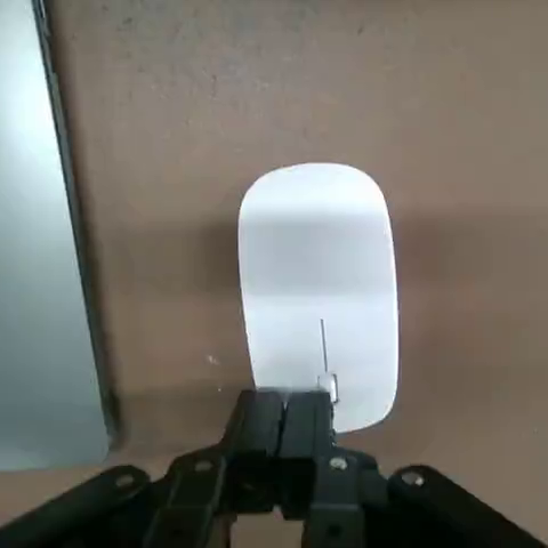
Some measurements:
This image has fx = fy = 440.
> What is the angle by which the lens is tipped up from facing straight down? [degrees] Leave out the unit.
12
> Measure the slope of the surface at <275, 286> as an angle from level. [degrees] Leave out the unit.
3
